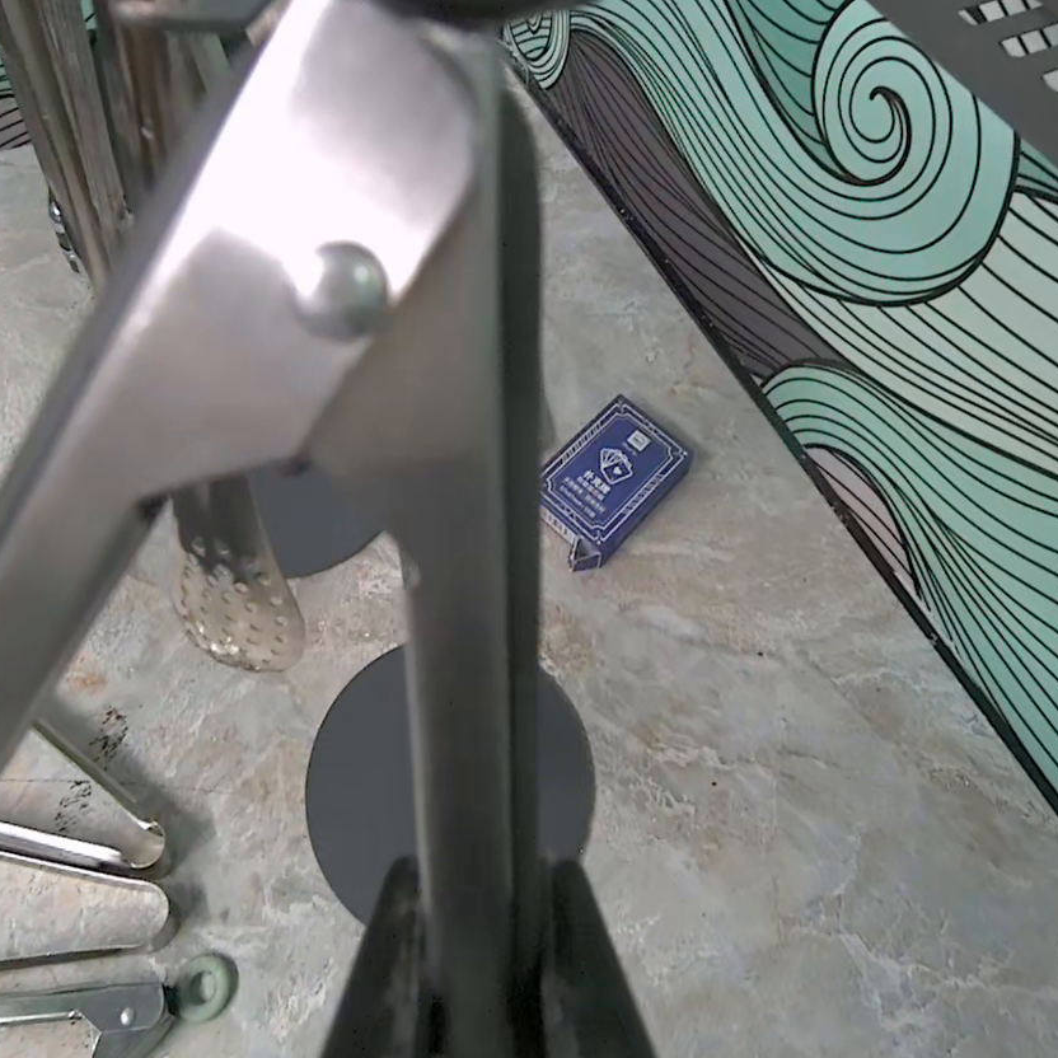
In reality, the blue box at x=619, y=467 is 6.1 centimeters wide.
